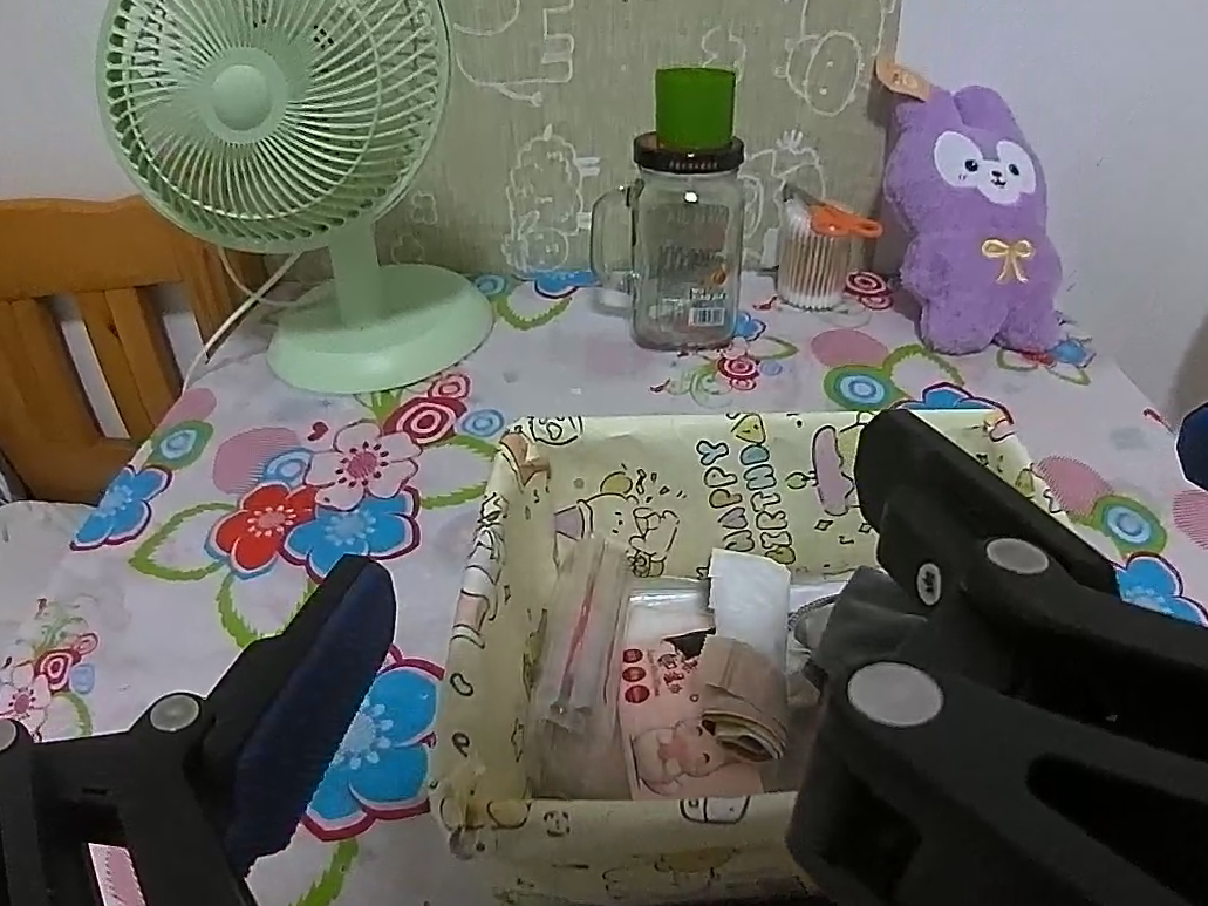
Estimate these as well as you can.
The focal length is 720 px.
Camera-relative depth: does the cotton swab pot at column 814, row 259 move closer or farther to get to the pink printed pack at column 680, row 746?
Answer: closer
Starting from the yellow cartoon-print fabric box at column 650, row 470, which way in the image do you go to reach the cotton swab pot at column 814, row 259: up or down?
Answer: up
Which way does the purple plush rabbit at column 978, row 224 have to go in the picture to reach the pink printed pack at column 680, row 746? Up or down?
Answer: down
